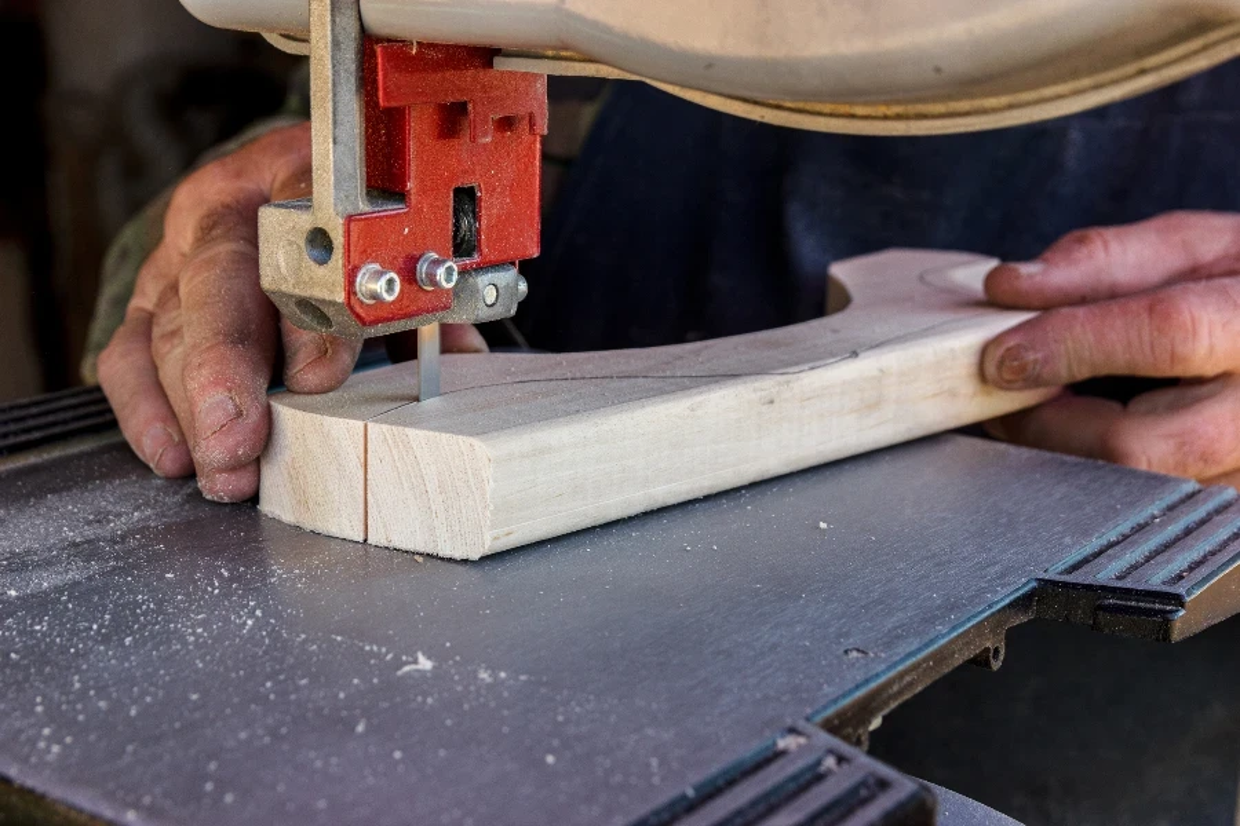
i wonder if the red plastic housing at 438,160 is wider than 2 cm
yep
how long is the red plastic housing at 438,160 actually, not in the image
7.8 cm
